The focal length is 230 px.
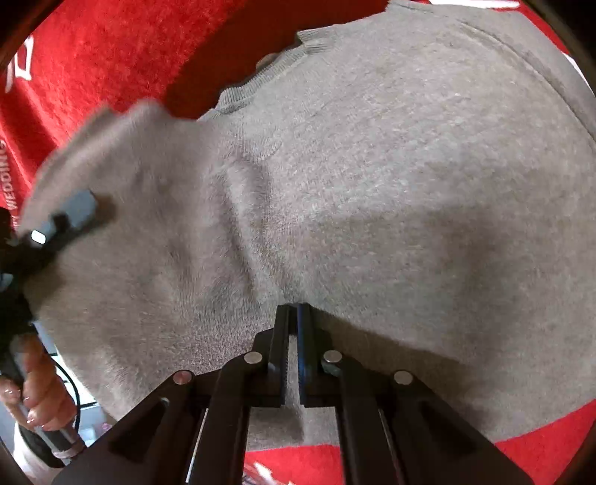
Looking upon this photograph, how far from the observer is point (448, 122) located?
79 millimetres

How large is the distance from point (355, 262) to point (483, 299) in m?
0.064

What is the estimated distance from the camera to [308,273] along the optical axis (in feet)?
0.391

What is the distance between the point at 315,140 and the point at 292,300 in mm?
95

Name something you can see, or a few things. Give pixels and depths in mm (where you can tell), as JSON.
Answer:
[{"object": "grey knit sweater", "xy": [372, 186], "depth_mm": 103}, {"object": "red blanket", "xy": [93, 56]}]

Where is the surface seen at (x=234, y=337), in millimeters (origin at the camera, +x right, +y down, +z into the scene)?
(-34, 49, 127)

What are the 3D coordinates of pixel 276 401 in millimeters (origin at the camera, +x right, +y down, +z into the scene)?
(-5, 49, 65)

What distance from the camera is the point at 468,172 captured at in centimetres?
7.5

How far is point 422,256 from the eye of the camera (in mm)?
88

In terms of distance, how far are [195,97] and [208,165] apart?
0.095 m

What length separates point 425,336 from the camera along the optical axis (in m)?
0.085

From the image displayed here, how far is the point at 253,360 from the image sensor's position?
0.077 meters

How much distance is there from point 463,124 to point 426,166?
0.108ft

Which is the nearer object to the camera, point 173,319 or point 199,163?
point 173,319

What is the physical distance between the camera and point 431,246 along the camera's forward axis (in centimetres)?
8.6

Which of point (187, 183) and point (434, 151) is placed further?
point (187, 183)

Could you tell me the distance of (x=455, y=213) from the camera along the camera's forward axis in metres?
0.079
